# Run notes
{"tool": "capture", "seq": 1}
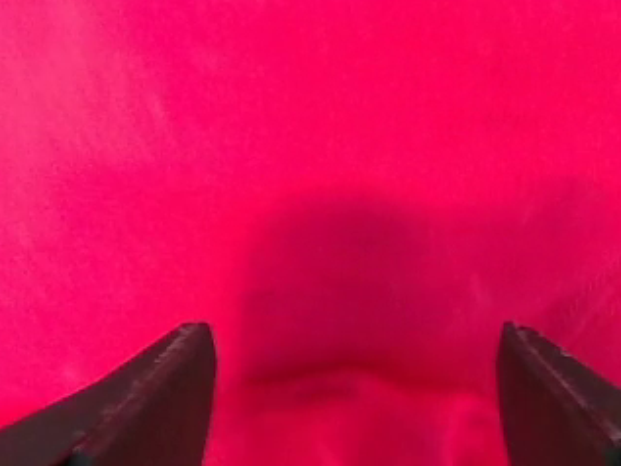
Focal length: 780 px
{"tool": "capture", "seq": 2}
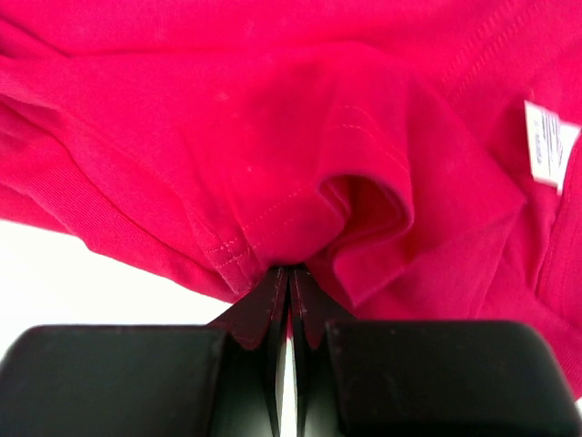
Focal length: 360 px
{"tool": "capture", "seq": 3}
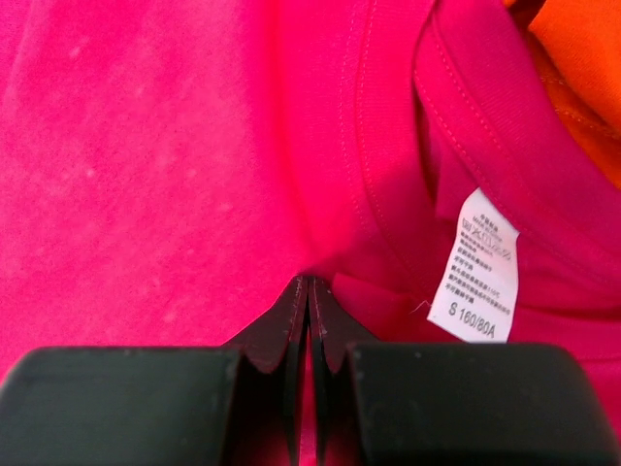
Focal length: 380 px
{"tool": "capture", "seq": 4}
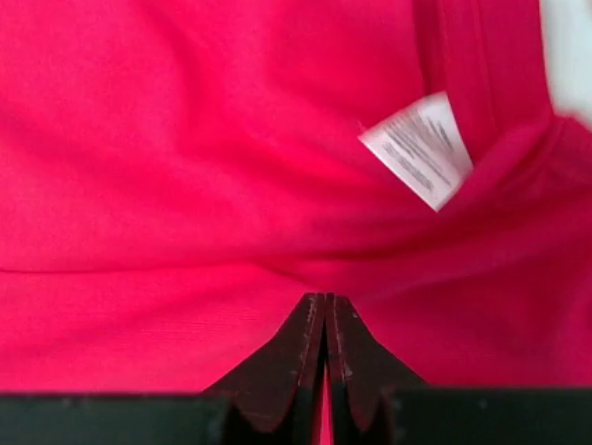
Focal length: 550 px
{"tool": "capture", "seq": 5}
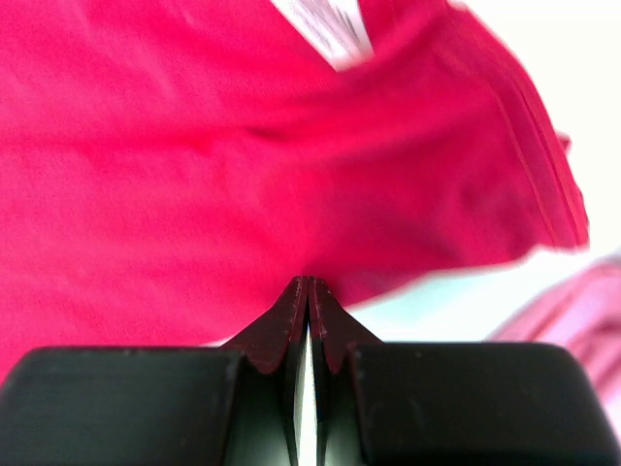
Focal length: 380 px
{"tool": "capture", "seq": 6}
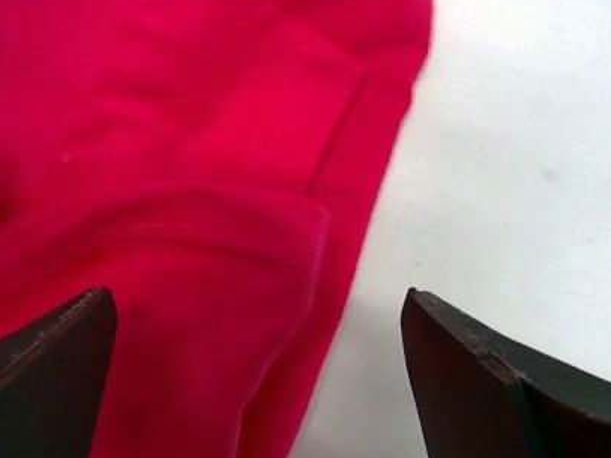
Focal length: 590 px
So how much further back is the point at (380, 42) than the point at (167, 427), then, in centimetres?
4.1
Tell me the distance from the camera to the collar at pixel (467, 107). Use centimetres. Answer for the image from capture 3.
12.0
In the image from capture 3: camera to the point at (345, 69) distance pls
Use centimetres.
12.9
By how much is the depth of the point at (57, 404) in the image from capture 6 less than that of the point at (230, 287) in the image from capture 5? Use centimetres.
4.9
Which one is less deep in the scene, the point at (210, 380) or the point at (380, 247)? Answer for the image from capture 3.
point at (210, 380)
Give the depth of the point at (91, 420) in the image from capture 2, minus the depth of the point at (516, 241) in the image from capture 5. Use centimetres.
-12.7
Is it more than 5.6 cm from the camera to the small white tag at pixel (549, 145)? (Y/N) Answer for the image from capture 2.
Y
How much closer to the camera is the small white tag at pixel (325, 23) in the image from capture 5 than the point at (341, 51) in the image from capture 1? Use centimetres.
3.1
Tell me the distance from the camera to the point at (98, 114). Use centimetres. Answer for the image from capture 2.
12.6
